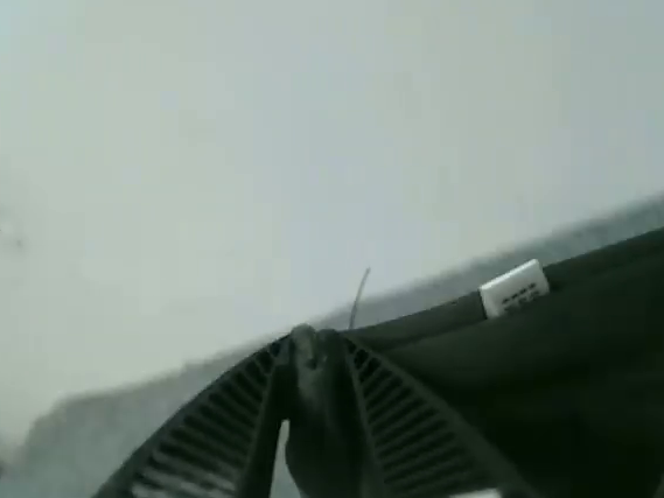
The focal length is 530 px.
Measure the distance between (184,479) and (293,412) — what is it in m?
0.04

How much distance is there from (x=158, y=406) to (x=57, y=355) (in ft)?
0.38

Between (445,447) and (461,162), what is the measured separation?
34.5 centimetres

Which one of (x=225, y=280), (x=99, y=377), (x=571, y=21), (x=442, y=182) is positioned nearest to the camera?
(x=571, y=21)

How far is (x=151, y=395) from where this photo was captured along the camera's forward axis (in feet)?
1.70

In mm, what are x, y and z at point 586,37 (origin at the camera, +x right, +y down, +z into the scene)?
(177, -147, 368)

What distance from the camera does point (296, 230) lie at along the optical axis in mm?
444

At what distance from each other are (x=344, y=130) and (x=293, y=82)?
5.1 cm

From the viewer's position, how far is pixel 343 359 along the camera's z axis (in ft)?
0.40

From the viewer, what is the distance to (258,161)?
42.0 cm

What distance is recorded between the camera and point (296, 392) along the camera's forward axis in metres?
0.12

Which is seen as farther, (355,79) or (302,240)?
(302,240)

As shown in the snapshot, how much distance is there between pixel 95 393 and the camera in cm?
54.0

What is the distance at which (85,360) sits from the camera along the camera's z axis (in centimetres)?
52.2

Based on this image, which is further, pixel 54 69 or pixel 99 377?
pixel 99 377

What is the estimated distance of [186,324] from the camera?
0.49 metres

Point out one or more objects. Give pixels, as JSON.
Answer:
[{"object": "white label", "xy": [515, 290]}]

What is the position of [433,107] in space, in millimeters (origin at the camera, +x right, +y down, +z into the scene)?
(76, -105, 394)
